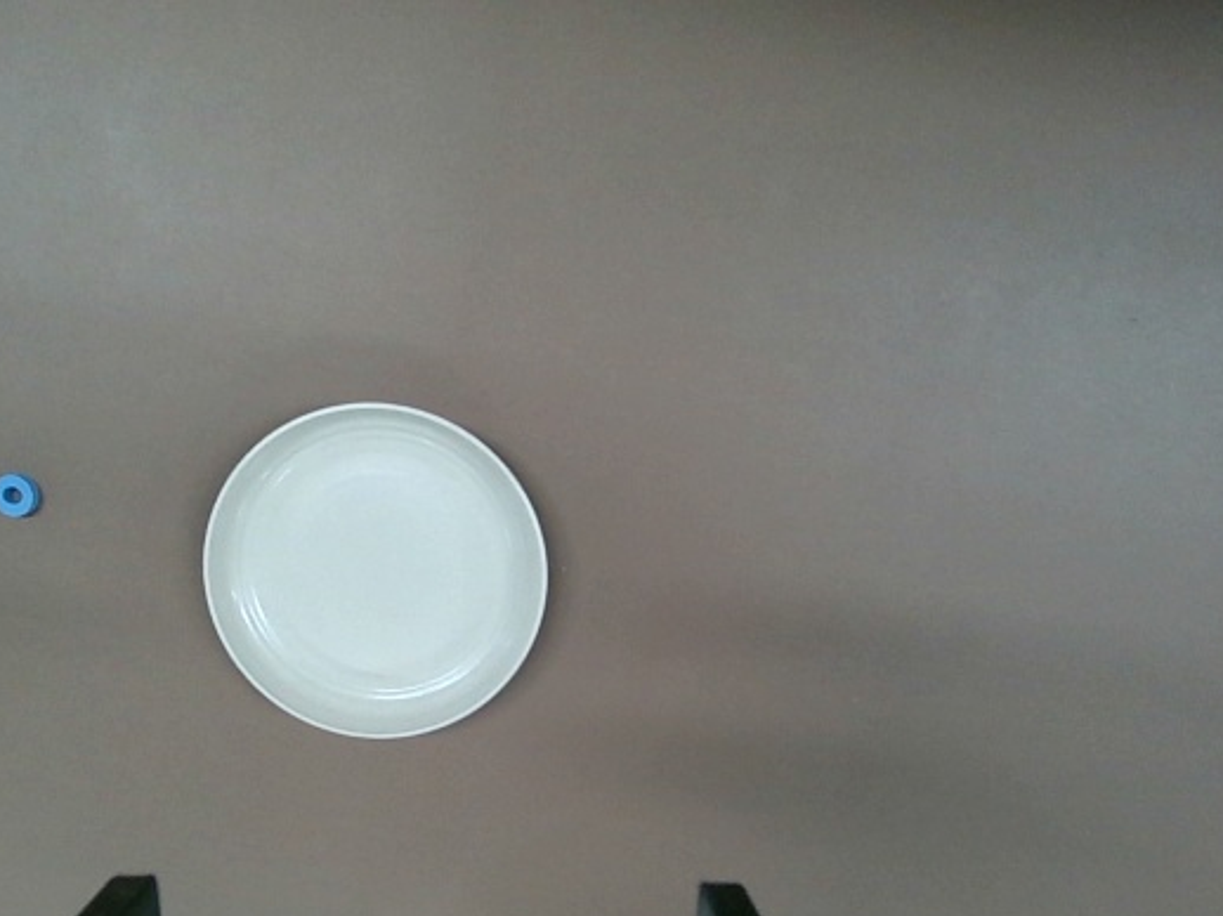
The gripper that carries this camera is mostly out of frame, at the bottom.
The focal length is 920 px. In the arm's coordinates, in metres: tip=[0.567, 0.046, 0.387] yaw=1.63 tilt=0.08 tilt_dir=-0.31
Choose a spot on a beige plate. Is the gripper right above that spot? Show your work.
Beige plate: at (376, 570)
Going straight down, the gripper lands at: (491, 546)
Gap right in the picture ~ -0.069 m
Gap up in the picture ~ -0.015 m
Picture right, in the arm's axes = (cos(yaw), sin(yaw)) = (cos(1.63), sin(1.63)) = (-0.059, 0.998)
Picture up, in the arm's axes = (-sin(yaw), cos(yaw)) = (-0.998, -0.059)
Move = gap right * picture right + gap up * picture up = -0.069 * (-0.059, 0.998) + (-0.015) * (-0.998, -0.059) = (0.019, -0.068) m
New position = tip + move = (0.567, 0.046) + (0.019, -0.068) = (0.586, -0.022) m
Length of the move = sqrt(0.019**2 + (-0.068)**2) = 0.071 m
Lined up (within 0.02 m)? 0.071 >= 0.02, so no
